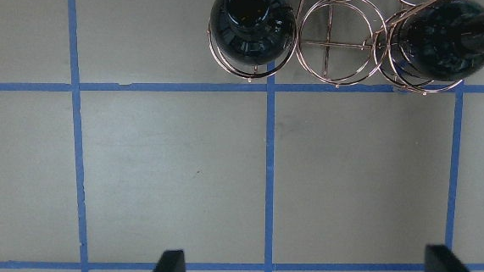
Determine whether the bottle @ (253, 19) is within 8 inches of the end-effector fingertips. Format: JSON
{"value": true}

